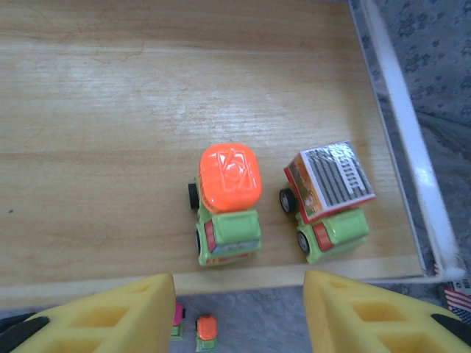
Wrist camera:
**Which horizontal direction in the image must a gripper holding the grey-top truck at [329, 198] go to deliver it to the orange shelf truck at [228, 202], right or left?**
Left.

**To centre the grey-top truck at [329, 198] in the photo, should the camera be panned left or right?**
Right.

